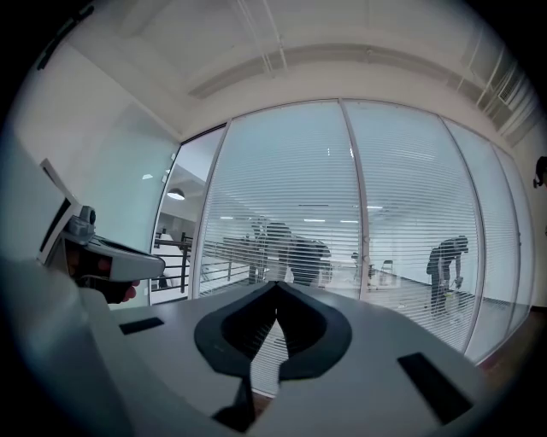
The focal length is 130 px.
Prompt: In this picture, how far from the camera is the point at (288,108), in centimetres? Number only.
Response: 88.9

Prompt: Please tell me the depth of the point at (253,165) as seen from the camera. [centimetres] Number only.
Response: 83.1

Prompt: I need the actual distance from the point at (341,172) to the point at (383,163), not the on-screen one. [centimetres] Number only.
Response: 26.6

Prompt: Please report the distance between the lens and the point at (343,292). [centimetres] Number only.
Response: 51.1

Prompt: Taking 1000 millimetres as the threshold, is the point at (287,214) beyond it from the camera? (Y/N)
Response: N

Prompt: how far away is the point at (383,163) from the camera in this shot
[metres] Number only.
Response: 0.576

